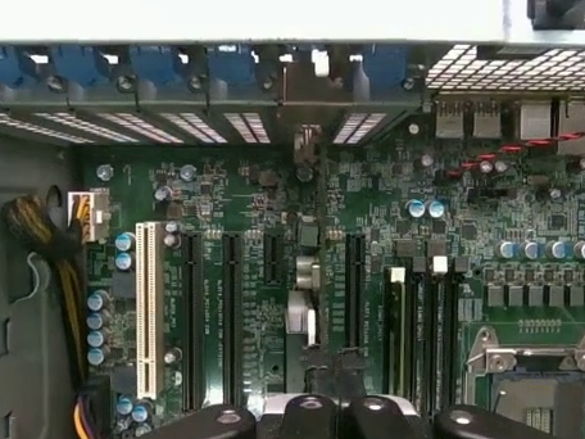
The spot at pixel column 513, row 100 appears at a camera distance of nine inches.
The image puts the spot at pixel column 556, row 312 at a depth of ten inches.
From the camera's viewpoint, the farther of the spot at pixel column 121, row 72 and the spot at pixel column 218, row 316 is the spot at pixel column 218, row 316.
